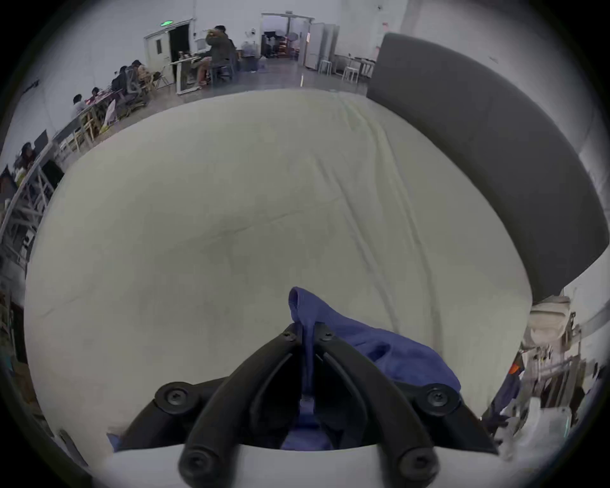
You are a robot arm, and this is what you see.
The scene depth at the spot at (375, 120) is 629 mm.
Of the spot at (162, 197) and the spot at (209, 328), the one with the larger depth is the spot at (162, 197).
The distance from the camera to the spot at (343, 212) comes out to 326 mm.
